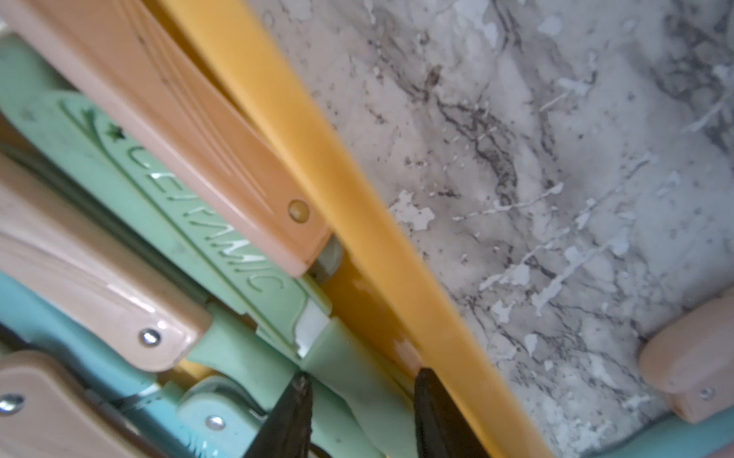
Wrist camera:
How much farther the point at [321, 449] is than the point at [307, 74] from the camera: 0.022m.
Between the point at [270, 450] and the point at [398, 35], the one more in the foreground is the point at [270, 450].
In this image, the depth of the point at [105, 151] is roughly 0.067m.
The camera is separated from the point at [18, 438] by 0.080m.
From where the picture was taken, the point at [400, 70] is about 0.087m away.
